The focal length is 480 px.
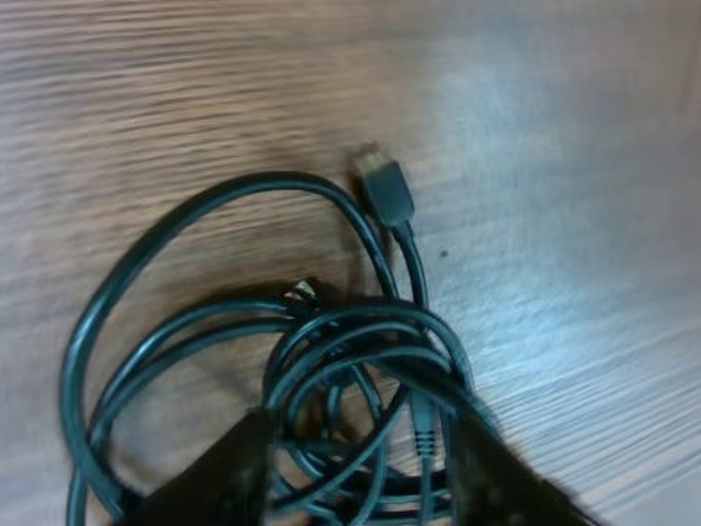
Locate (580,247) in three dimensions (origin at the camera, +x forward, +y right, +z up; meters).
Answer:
(0.227, 0.113, 0.007)

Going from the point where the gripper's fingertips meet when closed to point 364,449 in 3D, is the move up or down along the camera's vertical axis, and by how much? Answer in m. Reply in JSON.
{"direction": "down", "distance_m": 0.034}

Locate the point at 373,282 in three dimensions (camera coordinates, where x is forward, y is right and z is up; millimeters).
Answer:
(191, 9, -8)

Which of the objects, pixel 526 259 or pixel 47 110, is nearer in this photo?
pixel 47 110

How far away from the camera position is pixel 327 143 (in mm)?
166

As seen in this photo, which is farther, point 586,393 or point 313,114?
point 586,393

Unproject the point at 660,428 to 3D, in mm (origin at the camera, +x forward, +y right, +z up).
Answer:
(313, 213, -114)

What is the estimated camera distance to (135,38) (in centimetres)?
13.6

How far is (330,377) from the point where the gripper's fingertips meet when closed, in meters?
0.082

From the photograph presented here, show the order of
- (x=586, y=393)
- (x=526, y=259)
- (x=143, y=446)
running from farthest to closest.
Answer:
(x=586, y=393) → (x=526, y=259) → (x=143, y=446)

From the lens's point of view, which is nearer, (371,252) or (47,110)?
(47,110)

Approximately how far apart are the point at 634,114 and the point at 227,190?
18.5 centimetres

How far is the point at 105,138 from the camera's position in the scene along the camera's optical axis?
0.142m

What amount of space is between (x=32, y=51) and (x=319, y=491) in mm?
162

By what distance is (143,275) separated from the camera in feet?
0.522

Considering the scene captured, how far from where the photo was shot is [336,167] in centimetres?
17.0

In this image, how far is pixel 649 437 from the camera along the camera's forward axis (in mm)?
311

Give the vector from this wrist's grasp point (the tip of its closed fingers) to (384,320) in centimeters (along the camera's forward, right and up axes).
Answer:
(6.7, 0.9, 1.4)

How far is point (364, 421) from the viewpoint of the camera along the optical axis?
0.671 feet

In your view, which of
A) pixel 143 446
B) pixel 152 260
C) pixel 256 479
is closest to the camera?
pixel 256 479

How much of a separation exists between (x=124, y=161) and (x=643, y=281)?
25.6cm

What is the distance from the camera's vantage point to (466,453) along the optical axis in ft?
0.268

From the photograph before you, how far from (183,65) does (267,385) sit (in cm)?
10.6

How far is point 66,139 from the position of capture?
139 mm

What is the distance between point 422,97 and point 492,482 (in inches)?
5.52

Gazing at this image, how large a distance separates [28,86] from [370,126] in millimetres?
102

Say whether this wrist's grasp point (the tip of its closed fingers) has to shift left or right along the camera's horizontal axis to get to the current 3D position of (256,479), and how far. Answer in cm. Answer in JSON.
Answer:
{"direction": "left", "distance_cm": 1.9}
